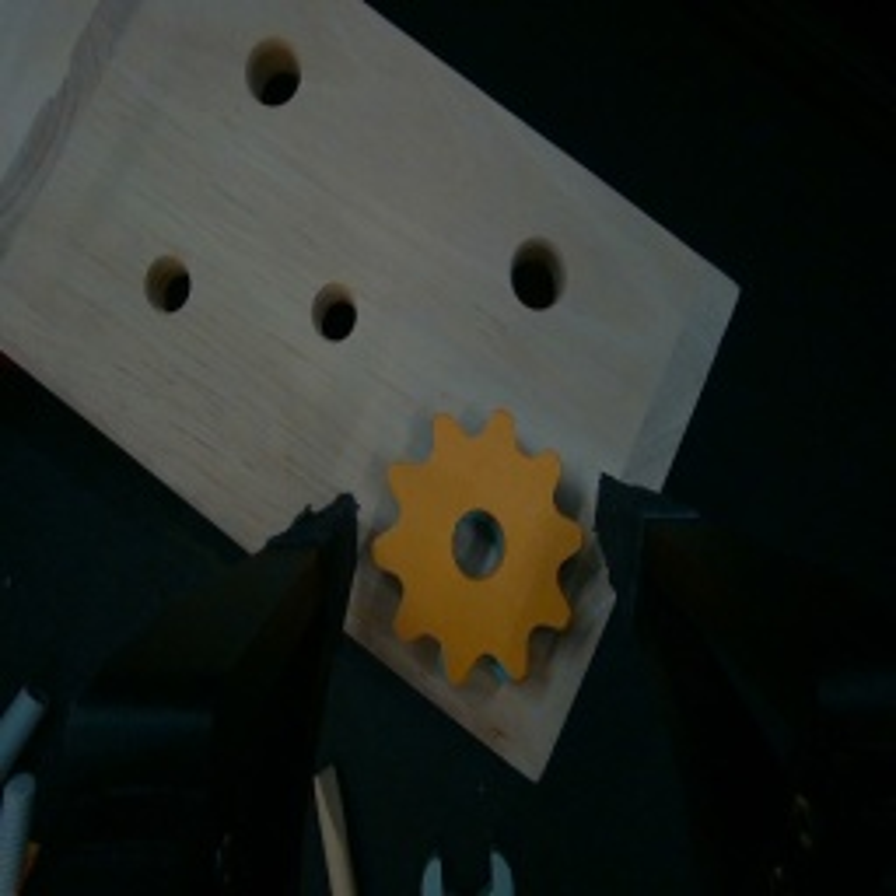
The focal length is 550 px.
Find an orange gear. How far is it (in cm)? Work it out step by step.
Position in the image: (481, 477)
Opposite edges: (375, 554), (581, 541)
Span in the image = √((581 - 375)² + (554 - 541)²) = 206 px
Actual span ≈ 5.2 cm
Distance from the camera = focal length × actual span / span in the image = 550 × 5.2 / 206 = 13.9 cm
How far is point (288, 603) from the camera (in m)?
0.098
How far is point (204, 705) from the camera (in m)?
0.072
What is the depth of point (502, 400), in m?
0.154
